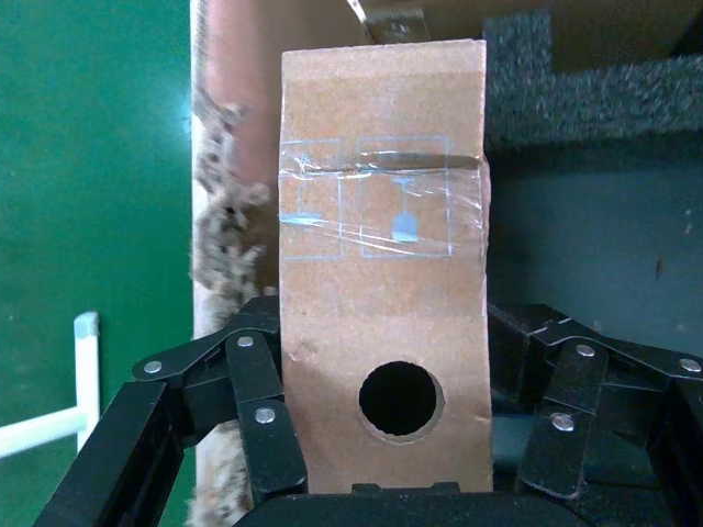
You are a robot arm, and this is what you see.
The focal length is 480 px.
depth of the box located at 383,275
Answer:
125 mm
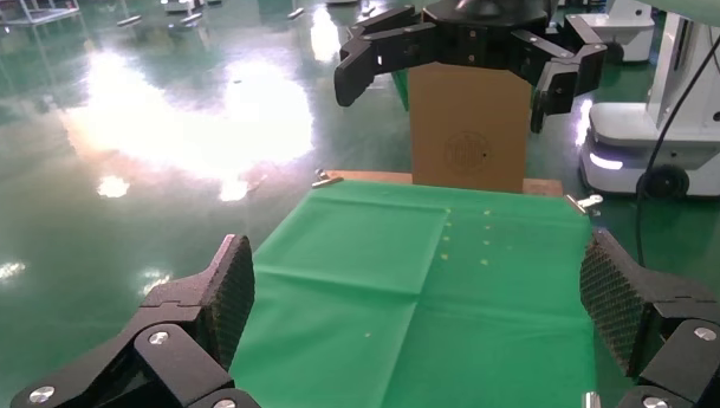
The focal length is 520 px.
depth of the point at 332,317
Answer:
789 mm
